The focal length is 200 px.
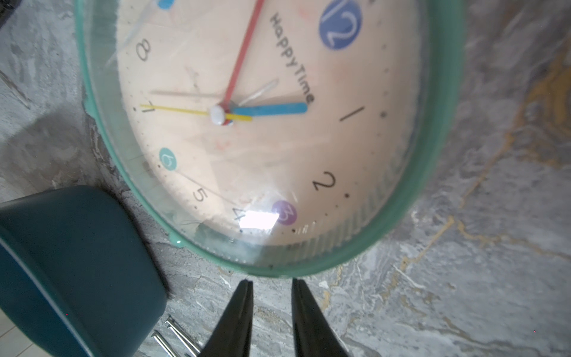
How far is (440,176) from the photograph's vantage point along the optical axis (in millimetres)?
84

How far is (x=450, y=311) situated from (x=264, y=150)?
4.71 inches

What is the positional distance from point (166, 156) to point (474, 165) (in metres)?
0.13

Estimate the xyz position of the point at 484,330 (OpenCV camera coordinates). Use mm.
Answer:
(97, 69, 102)

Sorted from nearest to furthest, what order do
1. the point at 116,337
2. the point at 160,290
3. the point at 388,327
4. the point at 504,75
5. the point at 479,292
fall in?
the point at 504,75, the point at 479,292, the point at 388,327, the point at 116,337, the point at 160,290

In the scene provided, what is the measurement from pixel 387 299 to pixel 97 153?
0.23 meters

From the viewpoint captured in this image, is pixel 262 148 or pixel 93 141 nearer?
pixel 262 148

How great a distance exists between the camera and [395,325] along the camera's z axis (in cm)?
11.9

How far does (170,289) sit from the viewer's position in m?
0.20

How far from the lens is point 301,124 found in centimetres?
6.8

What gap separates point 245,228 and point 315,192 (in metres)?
0.04

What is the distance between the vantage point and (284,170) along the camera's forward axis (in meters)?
0.07

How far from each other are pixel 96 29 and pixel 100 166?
5.20 inches

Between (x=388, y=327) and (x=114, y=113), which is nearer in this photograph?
(x=114, y=113)

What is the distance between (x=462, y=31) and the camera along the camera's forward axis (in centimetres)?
6.5

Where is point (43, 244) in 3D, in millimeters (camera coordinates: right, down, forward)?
(-151, 39, 119)

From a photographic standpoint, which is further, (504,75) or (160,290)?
(160,290)

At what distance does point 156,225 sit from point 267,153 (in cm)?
14.5

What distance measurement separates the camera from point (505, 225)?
3.26 inches

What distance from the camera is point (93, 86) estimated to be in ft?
0.26

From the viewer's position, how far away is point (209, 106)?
7.6cm

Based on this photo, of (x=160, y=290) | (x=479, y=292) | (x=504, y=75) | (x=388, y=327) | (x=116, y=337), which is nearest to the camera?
(x=504, y=75)

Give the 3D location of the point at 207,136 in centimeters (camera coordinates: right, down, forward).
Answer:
(-3.2, -1.6, 8.1)
